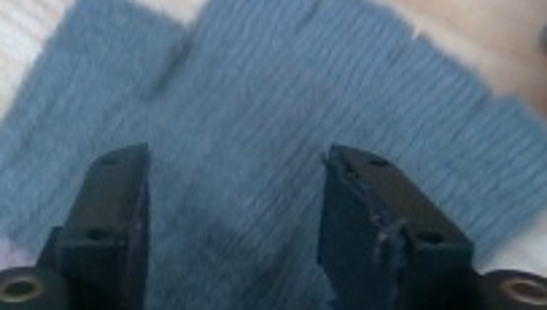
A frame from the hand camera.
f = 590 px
the point at (445,295) depth from viewpoint = 2.9in
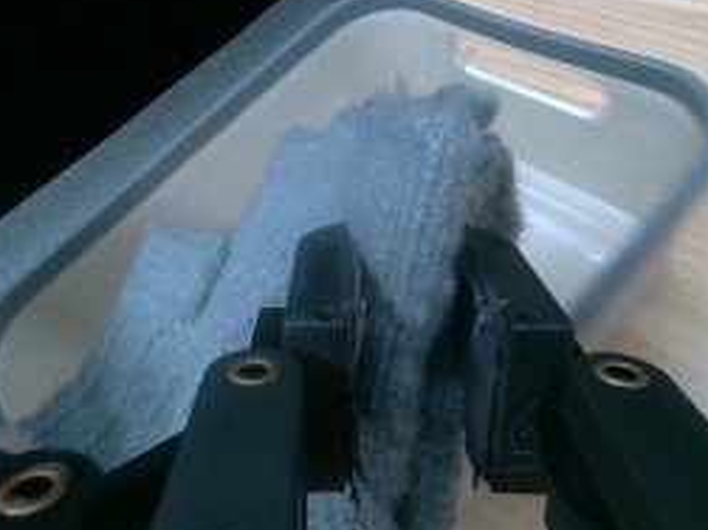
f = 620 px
the point at (534,156) depth from viewpoint = 12.2in
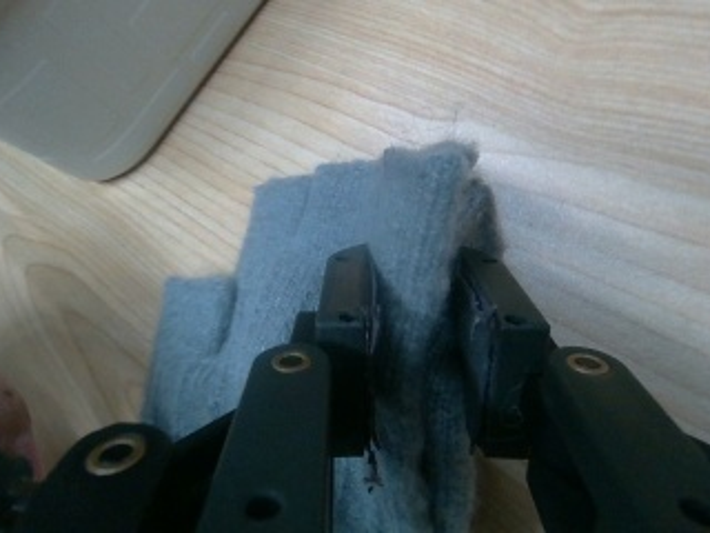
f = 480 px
the point at (267,380) depth from viewpoint = 2.6in
